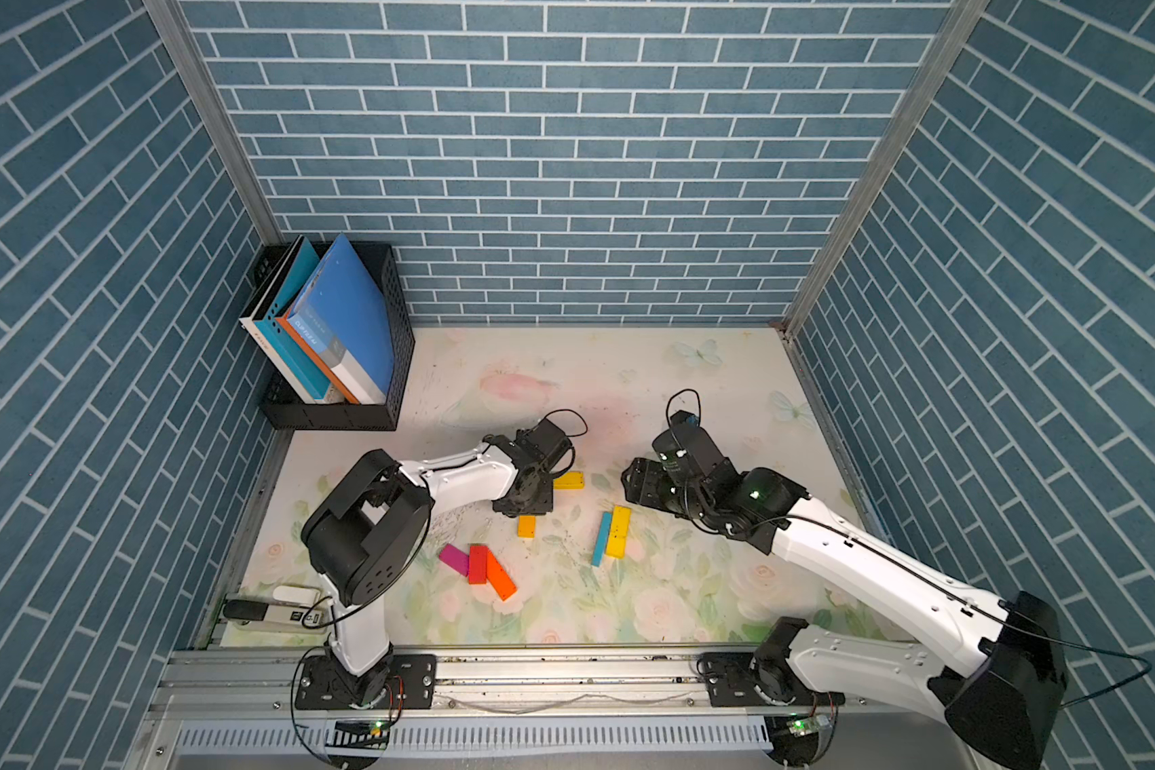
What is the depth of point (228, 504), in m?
0.931
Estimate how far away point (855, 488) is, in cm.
102.6
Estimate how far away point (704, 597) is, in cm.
84.1
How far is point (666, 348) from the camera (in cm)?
121.4
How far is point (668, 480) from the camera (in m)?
0.692
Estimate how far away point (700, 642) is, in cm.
79.9
